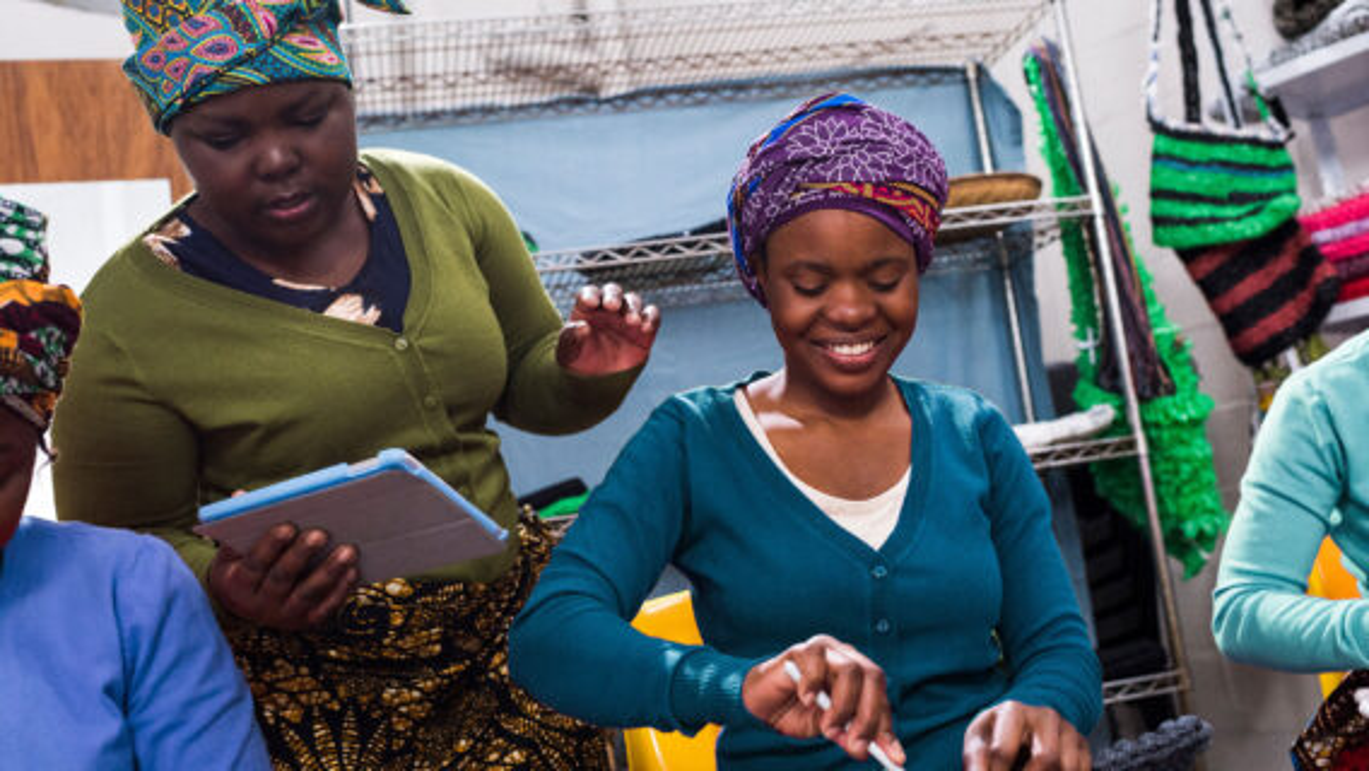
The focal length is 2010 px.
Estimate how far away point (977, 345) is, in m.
3.338
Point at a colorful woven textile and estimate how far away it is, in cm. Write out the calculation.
Position in the image: (1170, 345)
Edges: (1035, 46), (1199, 567)
Size in the image = √((1199 − 1035)² + (567 − 46)²) = 546 px
Real size ≈ 82.4 cm
Depth = focal length × real size / size in the image = 2010 × 82.4 / 546 = 303.3 cm
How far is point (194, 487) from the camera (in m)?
1.886
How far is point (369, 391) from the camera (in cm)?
185.0
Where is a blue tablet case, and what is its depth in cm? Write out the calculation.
Position in the image: (365, 516)
Edges: (201, 509), (507, 531)
Size in the image = √((507 − 201)² + (531 − 509)²) = 307 px
Real size ≈ 25.5 cm
Depth = focal length × real size / size in the image = 2010 × 25.5 / 307 = 167.0 cm
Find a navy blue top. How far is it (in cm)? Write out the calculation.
Position in the image: (341, 302)
Edges: (177, 259), (408, 275)
Size in the image = √((408 − 177)² + (275 − 259)²) = 232 px
Real size ≈ 21.7 cm
Depth = focal length × real size / size in the image = 2010 × 21.7 / 232 = 188.0 cm
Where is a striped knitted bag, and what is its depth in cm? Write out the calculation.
Position in the image: (1266, 290)
Edges: (1189, 273), (1336, 297)
Size in the image = √((1336 − 1189)² + (297 − 273)²) = 149 px
Real size ≈ 21.1 cm
Depth = focal length × real size / size in the image = 2010 × 21.1 / 149 = 284.6 cm
